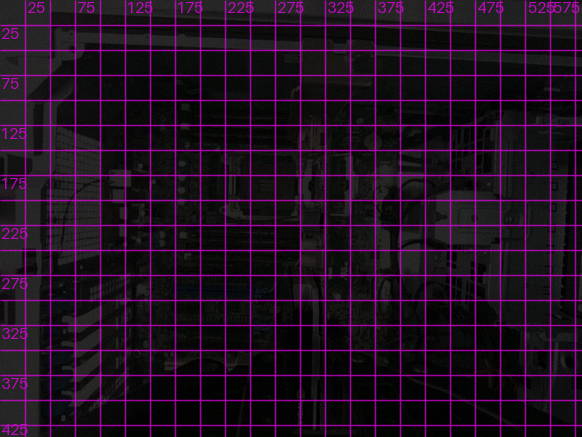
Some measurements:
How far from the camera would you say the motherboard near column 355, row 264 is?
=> Roughly 39.8 centimeters.
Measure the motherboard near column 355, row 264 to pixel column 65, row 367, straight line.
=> Roughly 28.5 centimeters.
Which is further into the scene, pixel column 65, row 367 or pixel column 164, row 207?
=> Pixel column 164, row 207.
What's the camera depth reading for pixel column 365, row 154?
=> Roughly 39.3 centimeters.
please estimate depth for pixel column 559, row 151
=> Roughly 31.7 centimeters.
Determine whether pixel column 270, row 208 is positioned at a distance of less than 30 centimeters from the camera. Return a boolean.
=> False
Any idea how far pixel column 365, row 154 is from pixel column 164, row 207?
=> Roughly 22.7 centimeters.
